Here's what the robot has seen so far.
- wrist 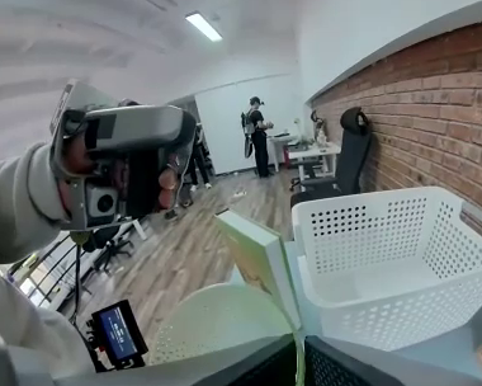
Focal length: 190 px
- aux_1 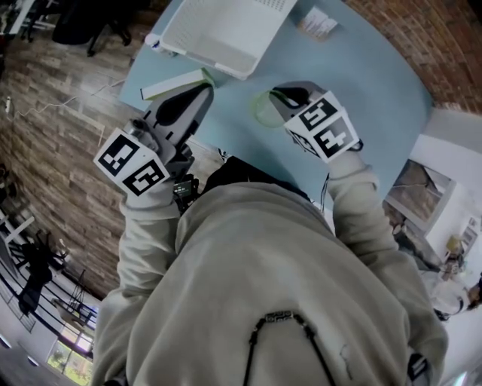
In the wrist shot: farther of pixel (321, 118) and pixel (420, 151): pixel (321, 118)
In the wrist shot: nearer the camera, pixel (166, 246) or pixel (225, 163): pixel (166, 246)
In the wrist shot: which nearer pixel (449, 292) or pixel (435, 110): pixel (449, 292)
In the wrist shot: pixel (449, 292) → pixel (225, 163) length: 4.98m
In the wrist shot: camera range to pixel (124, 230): 3.31m
